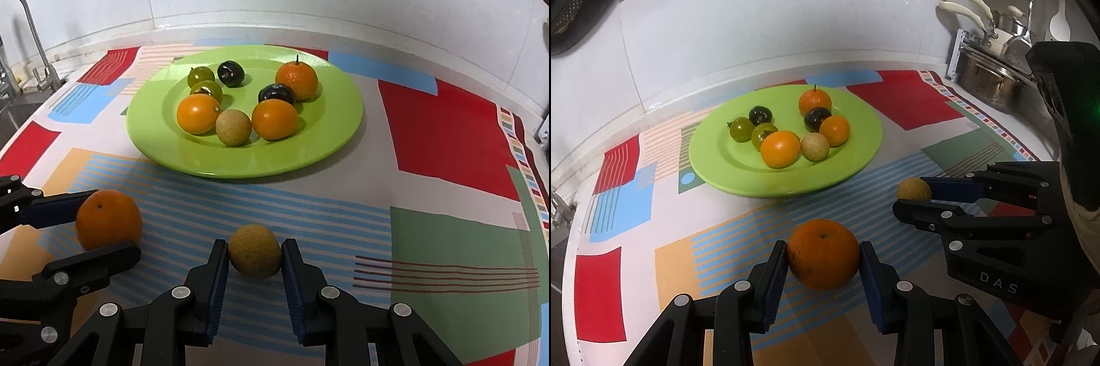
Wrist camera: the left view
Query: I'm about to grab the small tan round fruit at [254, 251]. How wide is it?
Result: Approximately 2.5 cm.
